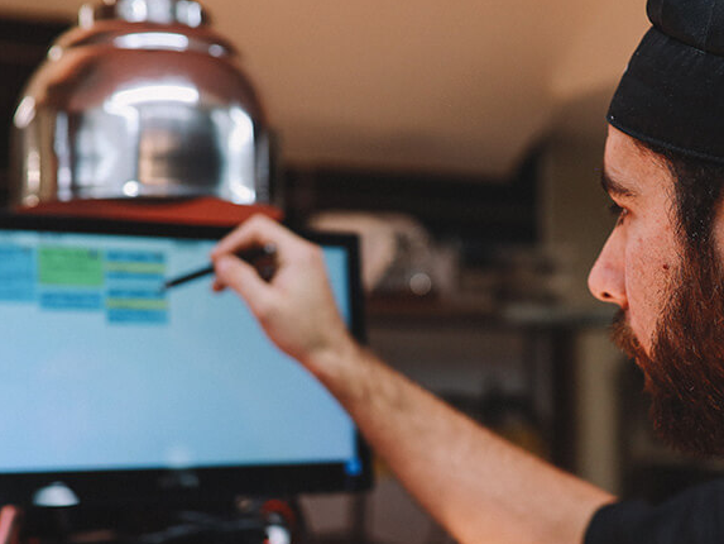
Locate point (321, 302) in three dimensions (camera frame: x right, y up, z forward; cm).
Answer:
(-4, -3, 130)

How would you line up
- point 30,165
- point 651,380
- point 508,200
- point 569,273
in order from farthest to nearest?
1. point 508,200
2. point 569,273
3. point 30,165
4. point 651,380

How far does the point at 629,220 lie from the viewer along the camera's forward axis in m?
0.90

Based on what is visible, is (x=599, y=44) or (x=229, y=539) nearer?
(x=229, y=539)

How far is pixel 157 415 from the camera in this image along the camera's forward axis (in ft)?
4.18

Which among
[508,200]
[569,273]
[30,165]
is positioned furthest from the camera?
[508,200]

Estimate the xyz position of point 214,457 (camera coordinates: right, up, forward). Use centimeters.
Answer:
(-15, -19, 130)

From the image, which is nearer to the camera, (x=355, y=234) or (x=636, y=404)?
(x=355, y=234)

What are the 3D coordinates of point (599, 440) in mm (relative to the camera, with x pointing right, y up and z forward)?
(920, -654, 4867)

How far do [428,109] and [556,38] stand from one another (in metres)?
0.49

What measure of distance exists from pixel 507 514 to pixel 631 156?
470mm

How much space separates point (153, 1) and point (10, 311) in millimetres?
320

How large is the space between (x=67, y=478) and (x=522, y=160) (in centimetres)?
372

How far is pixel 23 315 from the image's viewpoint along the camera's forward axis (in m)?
1.23

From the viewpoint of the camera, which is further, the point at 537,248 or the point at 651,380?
the point at 537,248

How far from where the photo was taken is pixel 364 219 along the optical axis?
130 inches

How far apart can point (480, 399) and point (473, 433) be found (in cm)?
287

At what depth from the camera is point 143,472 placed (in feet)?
4.14

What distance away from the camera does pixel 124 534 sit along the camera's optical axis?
131 centimetres

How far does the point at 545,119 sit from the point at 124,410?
11.0 ft

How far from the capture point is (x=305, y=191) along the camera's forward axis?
4.36 metres

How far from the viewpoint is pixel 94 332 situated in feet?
4.13

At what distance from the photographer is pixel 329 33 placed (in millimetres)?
3860
